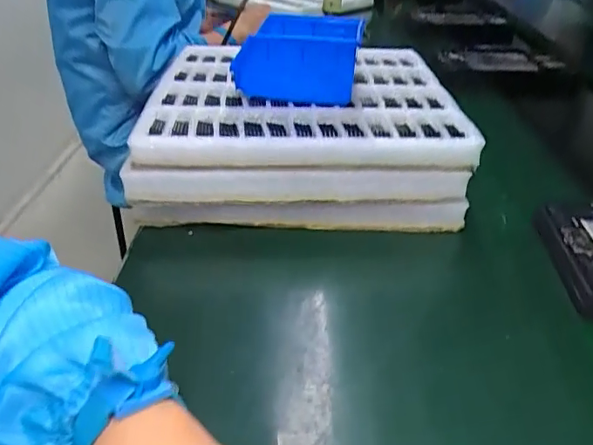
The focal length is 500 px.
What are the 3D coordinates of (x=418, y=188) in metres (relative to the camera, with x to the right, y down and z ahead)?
(0.116, -0.032, 0.477)

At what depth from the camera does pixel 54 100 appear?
1.100 metres

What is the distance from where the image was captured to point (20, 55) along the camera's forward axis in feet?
3.551

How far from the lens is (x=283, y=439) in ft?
1.045

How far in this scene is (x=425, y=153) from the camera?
0.465m

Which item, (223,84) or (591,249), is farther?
(223,84)

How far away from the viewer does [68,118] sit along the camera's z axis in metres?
1.116

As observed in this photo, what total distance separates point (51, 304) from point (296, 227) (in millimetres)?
269

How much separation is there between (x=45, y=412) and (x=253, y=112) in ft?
1.122

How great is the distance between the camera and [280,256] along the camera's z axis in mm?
524

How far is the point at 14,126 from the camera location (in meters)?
1.203

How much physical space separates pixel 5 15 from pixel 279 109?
841mm

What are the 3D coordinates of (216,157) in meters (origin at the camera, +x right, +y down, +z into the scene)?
(-0.072, -0.059, 0.455)

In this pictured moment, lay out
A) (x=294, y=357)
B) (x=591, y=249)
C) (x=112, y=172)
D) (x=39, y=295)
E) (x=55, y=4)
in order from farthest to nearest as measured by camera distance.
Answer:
(x=112, y=172) > (x=55, y=4) > (x=591, y=249) > (x=294, y=357) > (x=39, y=295)

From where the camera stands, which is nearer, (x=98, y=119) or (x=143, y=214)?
(x=143, y=214)

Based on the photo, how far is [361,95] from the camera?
0.567 metres

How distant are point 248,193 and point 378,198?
0.408ft

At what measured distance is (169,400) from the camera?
0.777 ft

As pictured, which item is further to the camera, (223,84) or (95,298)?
(223,84)

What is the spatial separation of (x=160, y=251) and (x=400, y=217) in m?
0.246

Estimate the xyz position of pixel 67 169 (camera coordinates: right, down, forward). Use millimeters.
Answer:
(-527, -122, 1162)

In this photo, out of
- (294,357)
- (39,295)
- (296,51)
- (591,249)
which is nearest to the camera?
(39,295)

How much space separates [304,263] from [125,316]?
266 mm
